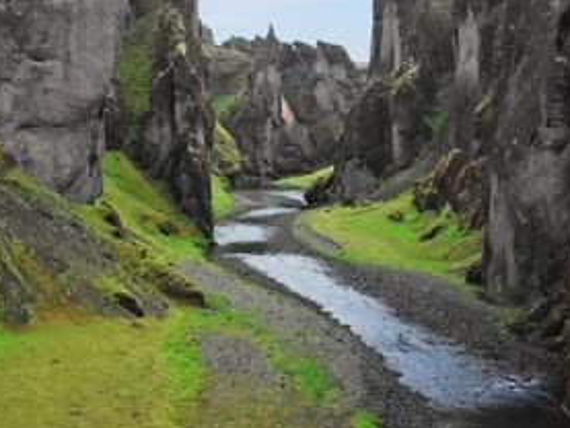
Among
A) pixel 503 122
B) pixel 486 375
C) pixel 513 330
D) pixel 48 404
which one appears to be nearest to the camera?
pixel 48 404

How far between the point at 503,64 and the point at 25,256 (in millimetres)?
38847

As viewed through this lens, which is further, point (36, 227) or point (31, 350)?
point (36, 227)

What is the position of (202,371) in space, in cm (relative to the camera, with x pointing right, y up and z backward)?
(-352, -665, -4386)

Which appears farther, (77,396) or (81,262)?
(81,262)

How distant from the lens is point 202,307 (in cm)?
5909

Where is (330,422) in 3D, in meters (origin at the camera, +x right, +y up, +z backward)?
(1.62, -7.81, -39.64)

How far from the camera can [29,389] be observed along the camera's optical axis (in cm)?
3746

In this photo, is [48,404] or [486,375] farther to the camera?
[486,375]

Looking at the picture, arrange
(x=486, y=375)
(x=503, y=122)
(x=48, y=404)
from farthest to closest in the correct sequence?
(x=503, y=122)
(x=486, y=375)
(x=48, y=404)

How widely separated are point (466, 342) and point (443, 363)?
4.84 m

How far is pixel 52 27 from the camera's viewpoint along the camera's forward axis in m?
69.8

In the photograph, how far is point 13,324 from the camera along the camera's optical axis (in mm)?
45868

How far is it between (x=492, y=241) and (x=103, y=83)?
29.7 metres

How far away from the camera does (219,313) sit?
190 ft

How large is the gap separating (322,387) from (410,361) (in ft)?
34.0

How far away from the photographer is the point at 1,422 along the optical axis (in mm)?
33700

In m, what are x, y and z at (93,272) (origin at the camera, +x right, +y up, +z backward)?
(-10.31, -3.19, -54.89)

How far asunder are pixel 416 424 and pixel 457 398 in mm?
5073

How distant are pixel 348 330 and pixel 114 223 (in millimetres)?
19814

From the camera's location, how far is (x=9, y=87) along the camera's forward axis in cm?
6789

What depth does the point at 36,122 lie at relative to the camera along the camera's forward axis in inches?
2791

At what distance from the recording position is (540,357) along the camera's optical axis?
176 feet
